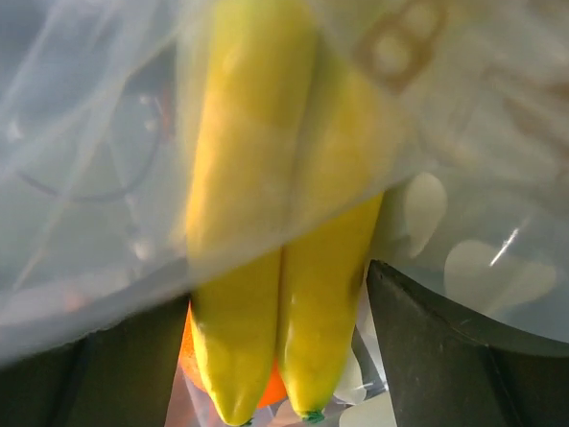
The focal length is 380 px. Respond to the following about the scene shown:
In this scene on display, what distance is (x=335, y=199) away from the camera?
0.406ft

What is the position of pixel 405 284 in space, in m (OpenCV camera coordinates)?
(0.036, 0.021, 0.113)

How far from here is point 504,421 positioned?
0.06m

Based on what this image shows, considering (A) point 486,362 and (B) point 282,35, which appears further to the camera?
(B) point 282,35

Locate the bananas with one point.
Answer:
[249,229]

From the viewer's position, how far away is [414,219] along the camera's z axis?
0.428 ft

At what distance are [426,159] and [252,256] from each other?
0.213 ft

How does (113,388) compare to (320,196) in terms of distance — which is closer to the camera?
(113,388)

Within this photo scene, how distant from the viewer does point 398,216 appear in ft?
0.45

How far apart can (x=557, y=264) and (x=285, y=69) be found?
0.09 metres

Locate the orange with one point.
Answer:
[191,359]

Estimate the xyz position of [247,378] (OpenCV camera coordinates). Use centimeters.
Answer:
(-1.4, 6.0, 13.4)

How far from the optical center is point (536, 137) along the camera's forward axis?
0.09 meters

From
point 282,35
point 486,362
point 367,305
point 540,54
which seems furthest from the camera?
point 367,305

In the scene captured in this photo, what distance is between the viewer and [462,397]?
7.2cm

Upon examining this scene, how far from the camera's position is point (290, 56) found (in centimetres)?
11.1

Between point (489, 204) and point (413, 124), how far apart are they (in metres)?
0.04

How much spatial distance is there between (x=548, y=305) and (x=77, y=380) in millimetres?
114

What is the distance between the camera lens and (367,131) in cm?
12.1
